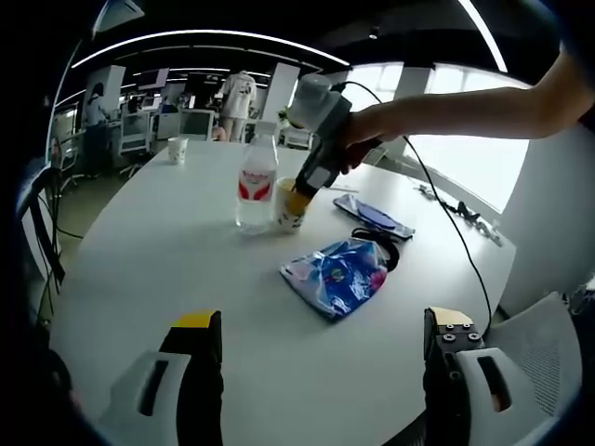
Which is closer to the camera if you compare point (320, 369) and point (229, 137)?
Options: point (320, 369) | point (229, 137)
point (320, 369)
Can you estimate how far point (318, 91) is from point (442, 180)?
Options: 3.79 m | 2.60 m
2.60 m
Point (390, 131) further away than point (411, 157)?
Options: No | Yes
No
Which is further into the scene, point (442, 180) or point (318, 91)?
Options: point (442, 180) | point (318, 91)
point (442, 180)
